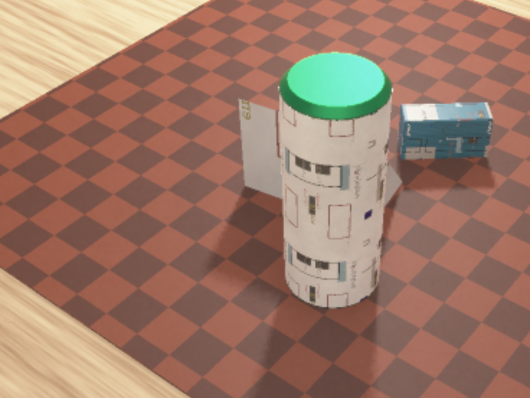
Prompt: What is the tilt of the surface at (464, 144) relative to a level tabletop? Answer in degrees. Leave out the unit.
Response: 90

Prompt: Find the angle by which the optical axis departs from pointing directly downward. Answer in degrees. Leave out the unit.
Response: 49

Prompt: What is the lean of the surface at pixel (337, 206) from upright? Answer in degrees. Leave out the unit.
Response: 0

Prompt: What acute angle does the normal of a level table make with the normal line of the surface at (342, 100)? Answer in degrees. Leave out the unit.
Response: 2

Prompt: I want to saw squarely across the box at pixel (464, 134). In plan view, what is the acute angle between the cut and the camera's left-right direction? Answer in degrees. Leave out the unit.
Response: 88

